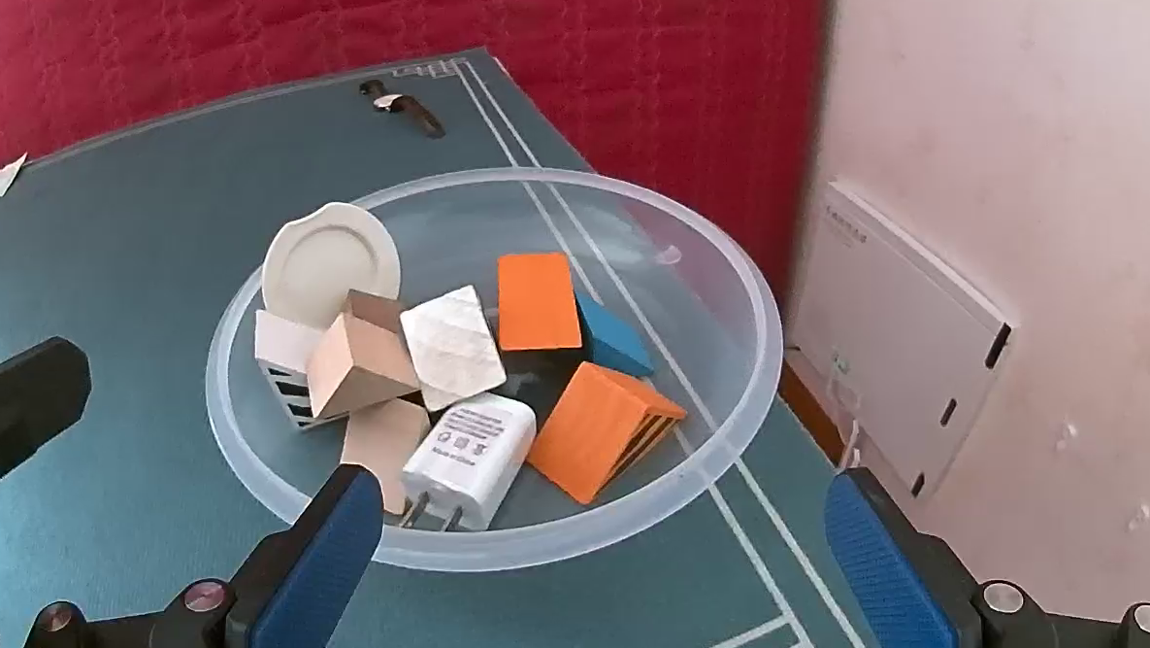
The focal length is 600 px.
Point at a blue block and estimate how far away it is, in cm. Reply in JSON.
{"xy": [614, 337], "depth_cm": 23.9}
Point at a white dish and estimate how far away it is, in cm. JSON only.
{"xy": [330, 267], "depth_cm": 24.1}
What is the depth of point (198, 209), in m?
0.367
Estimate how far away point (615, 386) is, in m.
0.200
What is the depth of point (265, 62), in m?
0.593
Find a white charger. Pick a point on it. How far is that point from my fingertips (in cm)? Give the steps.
Where the fingertips would meet: at (603, 471), depth ~ 12.9 cm
White charger: at (471, 452), depth ~ 18.5 cm
Forward = object depth - fingertip depth = 18.5 - 12.9 = 5.6 cm
Right of the fingertips ~ -4.2 cm
Down from the fingertips ~ 1.0 cm
Total distance = sqrt(forward**2 + right**2 + down**2) = sqrt(5.6**2 + (-4.2)**2 + 1.0**2) = 7.1 cm
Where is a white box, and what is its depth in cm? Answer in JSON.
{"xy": [915, 335], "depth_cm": 75.6}
